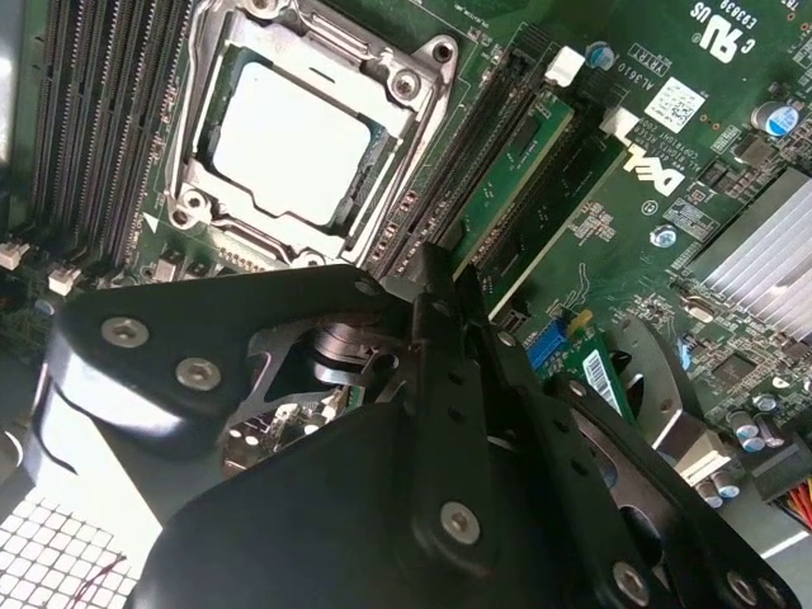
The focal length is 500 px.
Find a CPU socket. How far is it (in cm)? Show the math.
Location: (308, 121)
Edges: (182, 102), (419, 163)
Apparent size = √((419 − 182)² + (163 − 102)²) = 245 px
Actual size ≈ 7.8 cm
Distance = focal length × actual size / apparent size = 500 × 7.8 / 245 = 15.9 cm
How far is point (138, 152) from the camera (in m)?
0.171
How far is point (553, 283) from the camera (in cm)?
18.2
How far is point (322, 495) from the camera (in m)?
0.068
